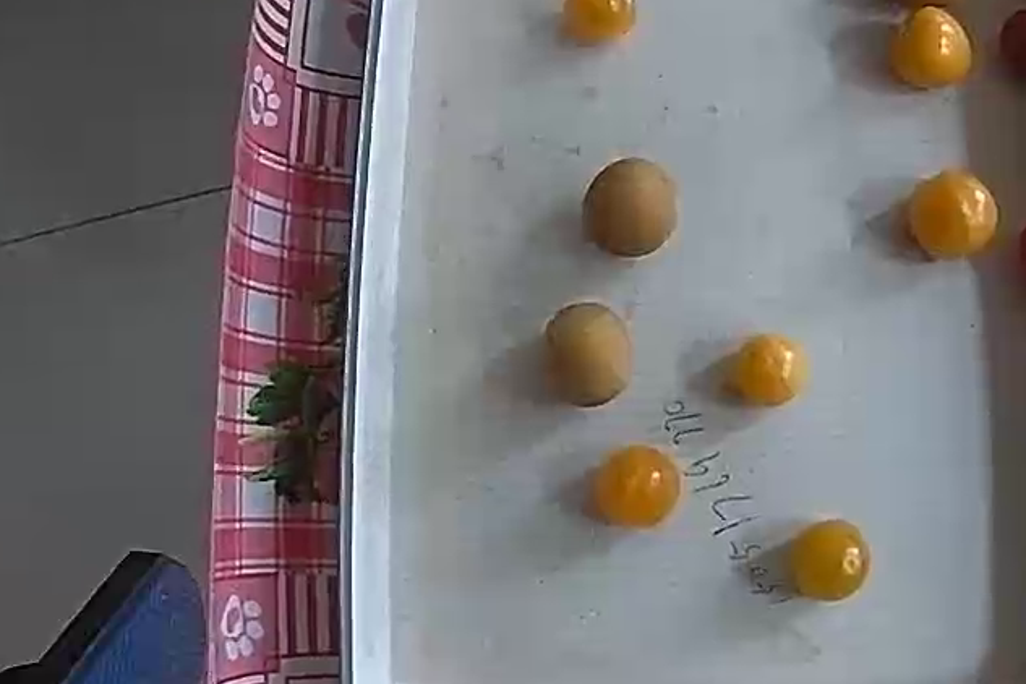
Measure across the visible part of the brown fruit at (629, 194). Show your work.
Actual size ≈ 2.7 cm
Endpoints: (629, 158), (629, 256)
Apparent size = 256 - 158 = 98 px
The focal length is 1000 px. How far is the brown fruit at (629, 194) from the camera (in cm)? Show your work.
Distance from the camera = focal length * actual size / apparent size = 1000 * 2.7 / 98 = 27.6 cm
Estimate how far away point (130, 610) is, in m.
0.09
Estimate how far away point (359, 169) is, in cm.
27.1
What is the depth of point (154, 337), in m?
0.93
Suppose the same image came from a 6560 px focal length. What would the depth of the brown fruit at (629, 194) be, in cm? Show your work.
Distance from the camera = focal length * actual size / apparent size = 6560 * 2.7 / 98 = 180.7 cm
